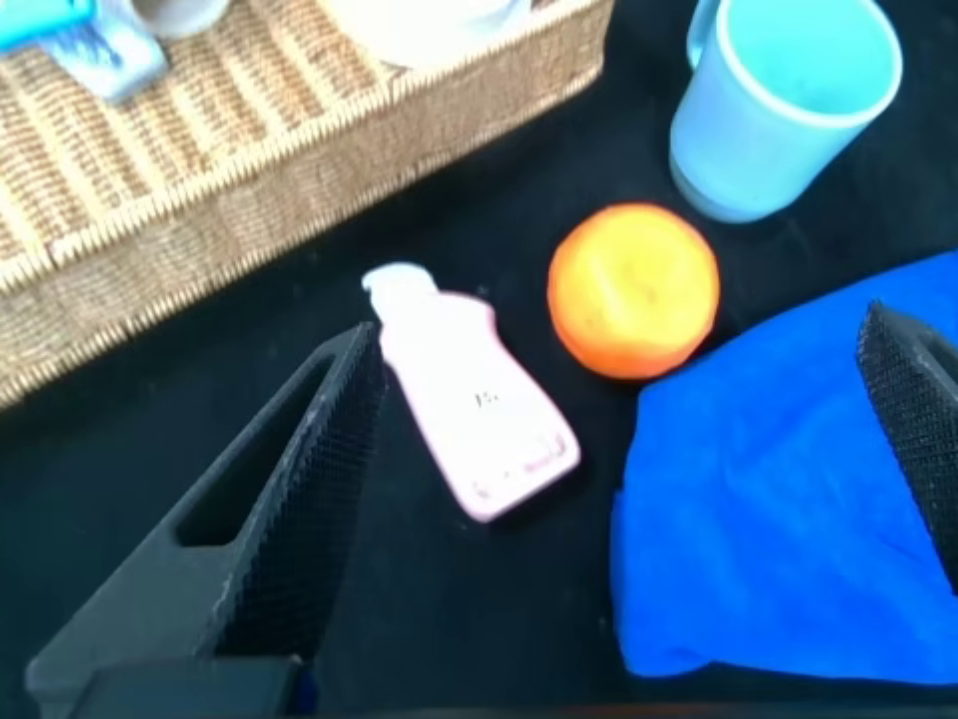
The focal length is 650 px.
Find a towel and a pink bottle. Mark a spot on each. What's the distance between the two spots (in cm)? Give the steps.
Towel: at (777, 576), depth ≈ 25.0 cm
Pink bottle: at (497, 436), depth ≈ 25.4 cm
Difference across the image ≈ 12.2 cm
Depth difference = 25.4 − 25.0 = 0.4 cm
Distance = √(difference across the image² + depth difference²) = √(12.2² + 0.4²) = 12.2 cm
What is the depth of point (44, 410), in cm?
25.9
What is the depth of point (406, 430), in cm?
27.8
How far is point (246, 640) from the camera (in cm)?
6.9
